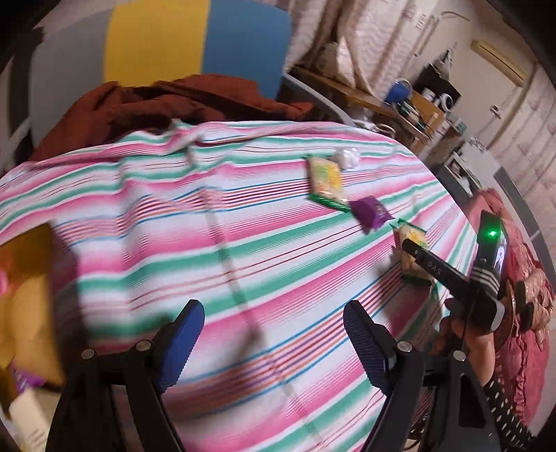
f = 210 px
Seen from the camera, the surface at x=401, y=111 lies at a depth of 1209 mm.
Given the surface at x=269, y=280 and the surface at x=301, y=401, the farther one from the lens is the surface at x=269, y=280.
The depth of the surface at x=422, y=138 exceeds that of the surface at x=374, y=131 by 365 mm.
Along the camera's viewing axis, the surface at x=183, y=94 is 348 mm out.
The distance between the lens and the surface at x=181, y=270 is 175 mm.
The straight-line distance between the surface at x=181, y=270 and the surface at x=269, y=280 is 81 mm.
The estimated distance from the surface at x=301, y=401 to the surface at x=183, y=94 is 540 mm.
